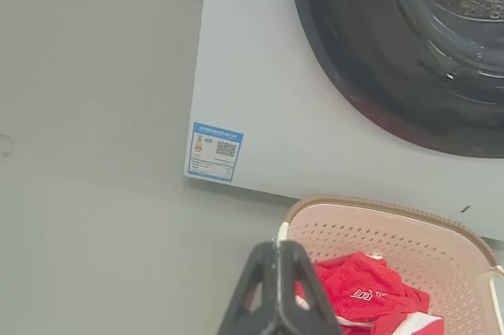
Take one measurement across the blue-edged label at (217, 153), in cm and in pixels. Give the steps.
True size ≈ 6.8 cm
Endpoints: (190, 148), (237, 157)
Apparent size = √((237 - 190)² + (157 - 148)²) = 48 px
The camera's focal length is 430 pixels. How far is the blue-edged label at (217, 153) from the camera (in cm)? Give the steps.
Distance = focal length · true size / apparent size = 430 · 6.8 / 48 = 60.9 cm
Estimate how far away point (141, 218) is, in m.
0.640
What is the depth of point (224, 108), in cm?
55.2
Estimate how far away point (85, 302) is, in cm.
55.0
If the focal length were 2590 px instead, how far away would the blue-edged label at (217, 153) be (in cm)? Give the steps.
Distance = focal length · true size / apparent size = 2590 · 6.8 / 48 = 366.9 cm
